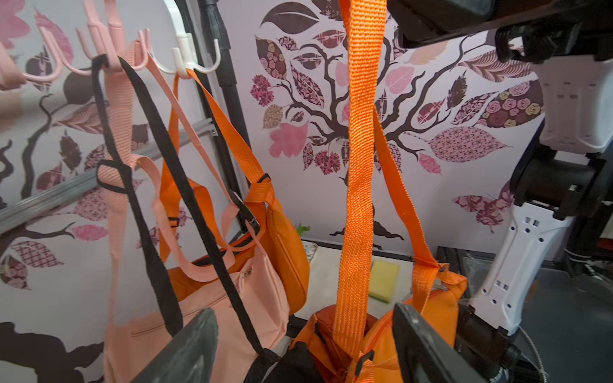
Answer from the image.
Along the viewing direction, how far away is the black strap near <173, 162> in m? Answer: 0.236 m.
Work out how far the spot at pixel <453, 253> is from the camera's viewpoint. Answer in m. Answer: 0.756 m.
Find the depth of the spot at pixel <282, 263>. Answer in m. Answer: 0.406 m.
Judging from the image, how far is the spot at pixel <94, 368> from the black strap near <173, 162> in m? Answer: 0.643 m.
Find the distance between the spot at pixel <479, 13> and the spot at pixel <453, 253>. Answer in m. Answer: 0.787 m.
